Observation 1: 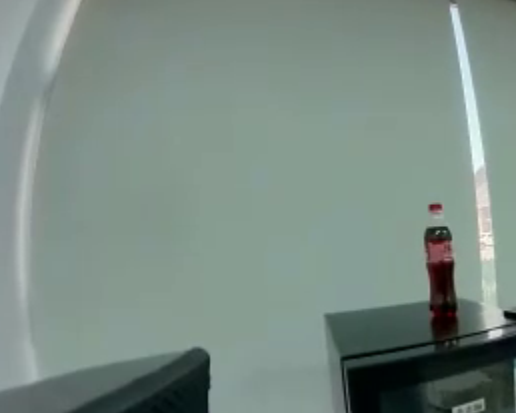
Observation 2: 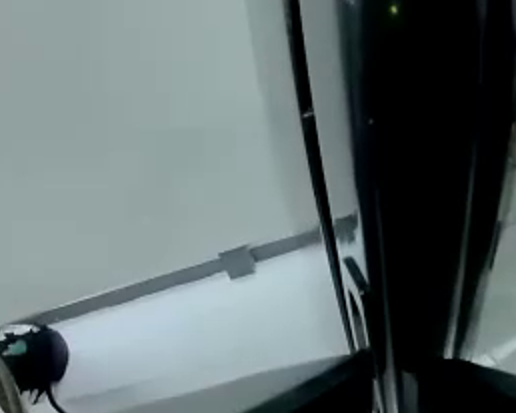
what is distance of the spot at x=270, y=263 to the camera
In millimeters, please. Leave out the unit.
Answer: 867
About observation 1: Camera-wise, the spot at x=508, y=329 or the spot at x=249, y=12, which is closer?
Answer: spot at x=508, y=329
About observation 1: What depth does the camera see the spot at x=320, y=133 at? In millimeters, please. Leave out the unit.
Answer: 1006
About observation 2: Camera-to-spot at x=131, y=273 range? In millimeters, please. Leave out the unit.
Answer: 828
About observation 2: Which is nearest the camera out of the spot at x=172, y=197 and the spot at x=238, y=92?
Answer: spot at x=238, y=92
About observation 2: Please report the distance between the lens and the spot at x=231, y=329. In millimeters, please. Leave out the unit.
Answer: 742
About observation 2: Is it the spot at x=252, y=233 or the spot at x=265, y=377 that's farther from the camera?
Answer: spot at x=252, y=233
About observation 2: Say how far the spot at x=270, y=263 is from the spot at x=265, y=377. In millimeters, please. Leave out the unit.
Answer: 312
